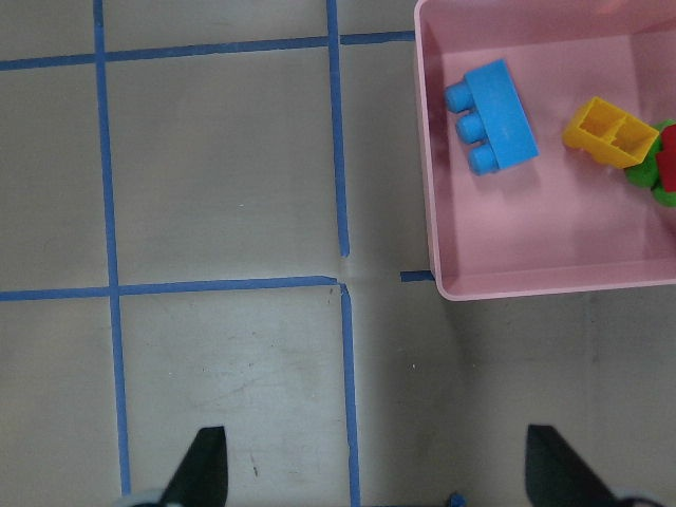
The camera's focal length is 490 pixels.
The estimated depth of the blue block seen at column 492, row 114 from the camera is 45 cm.
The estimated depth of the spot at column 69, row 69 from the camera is 50 cm.
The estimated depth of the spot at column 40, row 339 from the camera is 51 cm.
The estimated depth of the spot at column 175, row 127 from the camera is 50 cm.
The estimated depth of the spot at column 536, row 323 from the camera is 49 cm.
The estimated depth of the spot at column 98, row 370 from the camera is 51 cm.
